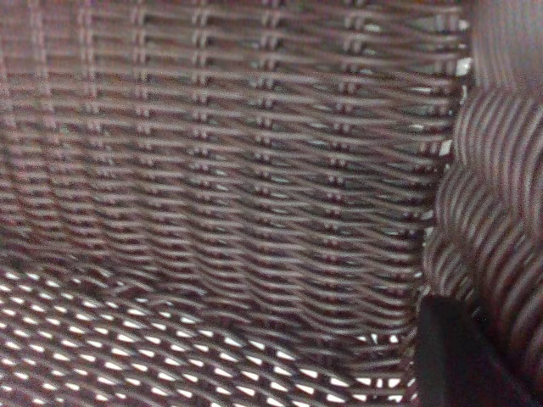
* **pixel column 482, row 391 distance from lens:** 9 cm
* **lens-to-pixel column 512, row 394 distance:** 9 cm
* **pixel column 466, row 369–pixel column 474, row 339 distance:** 1 cm
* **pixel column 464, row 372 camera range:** 9 cm
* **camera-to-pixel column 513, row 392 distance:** 9 cm
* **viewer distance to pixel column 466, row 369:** 9 cm
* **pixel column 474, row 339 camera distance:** 10 cm
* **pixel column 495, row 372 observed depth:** 9 cm
